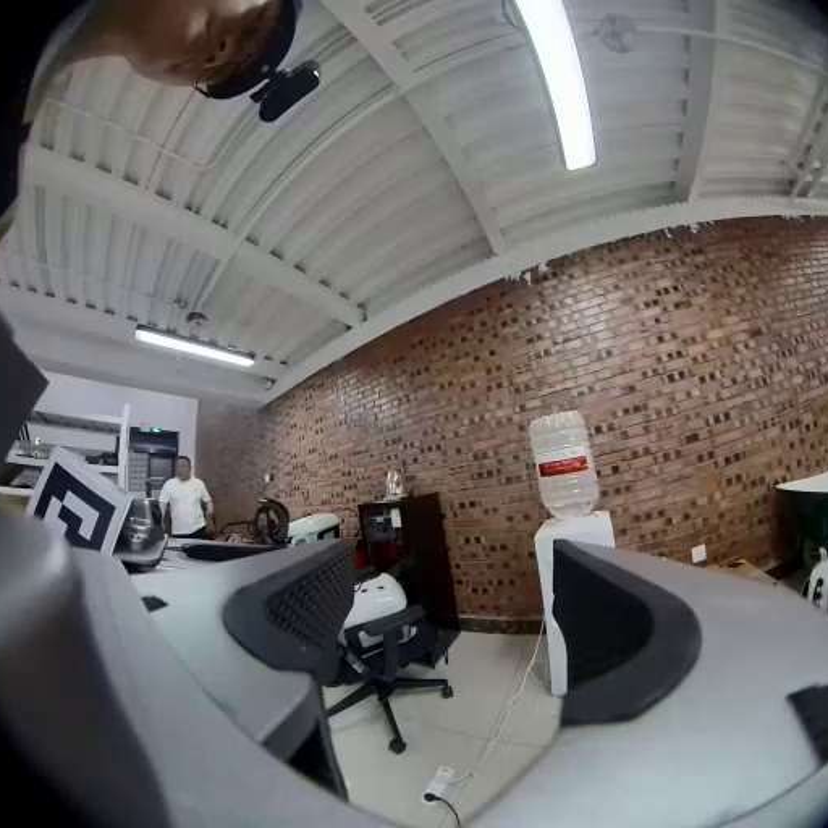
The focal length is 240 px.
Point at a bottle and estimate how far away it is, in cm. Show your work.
Pixel: (565, 464)
Endpoints: (537, 471), (593, 460)
Size in the image = sqrt((593 - 537)^2 + (471 - 460)^2) = 57 px
Real size: about 22.3 cm
Depth = focal length * real size / size in the image = 240 * 22.3 / 57 = 93.9 cm
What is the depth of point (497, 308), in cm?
163.8
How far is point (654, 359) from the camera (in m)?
1.160
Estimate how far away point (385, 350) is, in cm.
204.0
